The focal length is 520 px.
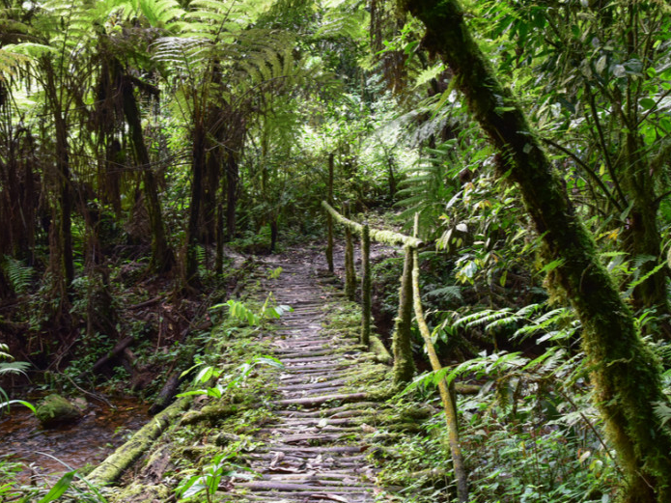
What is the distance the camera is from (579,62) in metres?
2.33

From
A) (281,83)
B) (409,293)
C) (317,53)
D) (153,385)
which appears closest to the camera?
(409,293)

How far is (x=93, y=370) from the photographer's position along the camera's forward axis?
21.6ft

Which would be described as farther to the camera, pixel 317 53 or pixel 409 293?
pixel 317 53

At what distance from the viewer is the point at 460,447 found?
282 cm

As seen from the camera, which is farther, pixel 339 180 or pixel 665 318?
pixel 339 180

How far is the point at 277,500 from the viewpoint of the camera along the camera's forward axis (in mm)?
2872

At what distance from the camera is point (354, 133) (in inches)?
538

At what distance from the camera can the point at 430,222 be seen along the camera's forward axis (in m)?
7.44

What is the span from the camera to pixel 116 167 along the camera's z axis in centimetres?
743

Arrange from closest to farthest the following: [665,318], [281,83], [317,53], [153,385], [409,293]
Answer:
[665,318]
[409,293]
[153,385]
[281,83]
[317,53]

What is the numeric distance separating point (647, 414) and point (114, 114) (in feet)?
23.7

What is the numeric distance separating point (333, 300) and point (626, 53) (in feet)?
17.7

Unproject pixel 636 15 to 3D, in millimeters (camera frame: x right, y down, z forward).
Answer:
(1348, -1061, 2456)

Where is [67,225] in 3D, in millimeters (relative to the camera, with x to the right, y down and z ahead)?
(-3762, -365, 7081)

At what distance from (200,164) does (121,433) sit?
3673 mm

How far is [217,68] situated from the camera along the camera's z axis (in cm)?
714

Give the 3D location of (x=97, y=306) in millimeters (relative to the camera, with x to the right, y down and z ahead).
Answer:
(-3312, 763, 7054)

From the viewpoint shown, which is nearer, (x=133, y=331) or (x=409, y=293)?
(x=409, y=293)

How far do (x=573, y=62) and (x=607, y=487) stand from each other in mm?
1771

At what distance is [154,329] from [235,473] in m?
4.68

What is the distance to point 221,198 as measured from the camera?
8023mm

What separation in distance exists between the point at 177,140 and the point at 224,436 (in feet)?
26.9
